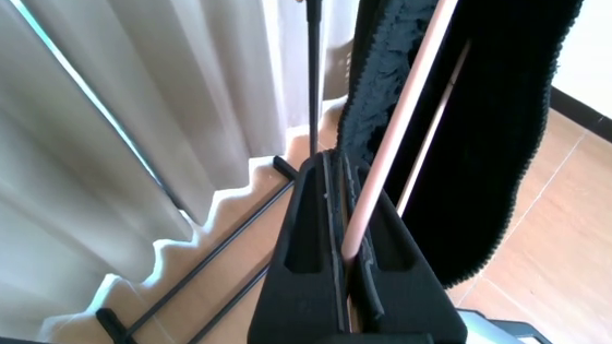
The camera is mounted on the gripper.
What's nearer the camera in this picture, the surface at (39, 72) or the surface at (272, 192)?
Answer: The surface at (39, 72)
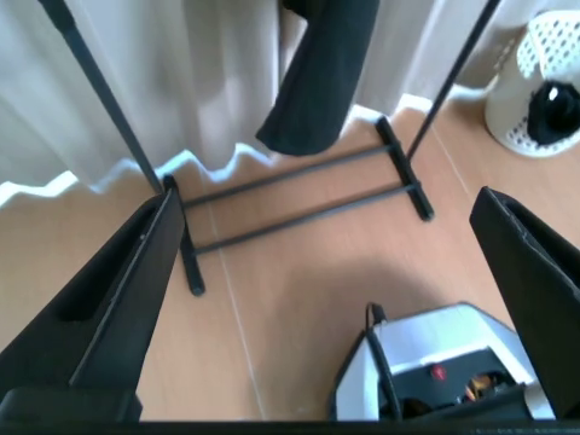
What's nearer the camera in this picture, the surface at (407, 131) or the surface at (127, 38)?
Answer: The surface at (127, 38)
